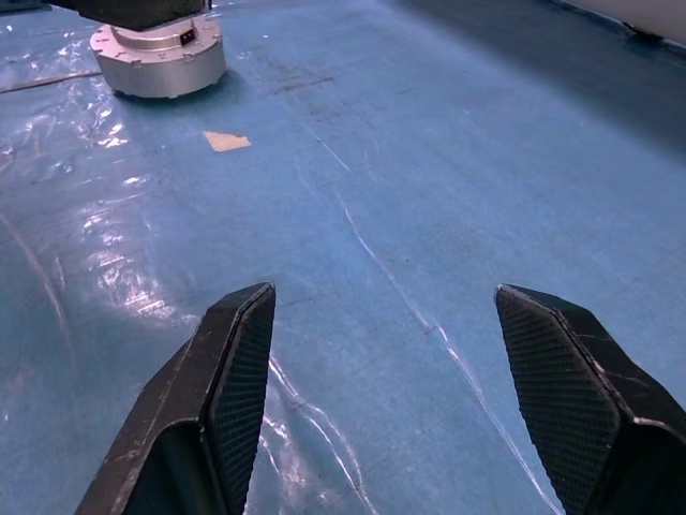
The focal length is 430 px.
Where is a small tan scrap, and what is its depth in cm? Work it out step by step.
Position in the image: (226, 141)
Opposite edges: (208, 140), (249, 145)
Apparent size = sqrt((249 - 208)**2 + (145 - 140)**2) = 41 px
Real size ~ 2.9 cm
Distance = focal length * real size / apparent size = 430 * 2.9 / 41 = 30.4 cm
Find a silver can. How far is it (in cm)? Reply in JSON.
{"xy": [159, 56], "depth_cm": 29.8}
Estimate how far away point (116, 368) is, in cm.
17.9
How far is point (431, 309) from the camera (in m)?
0.21
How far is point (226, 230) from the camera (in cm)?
23.8
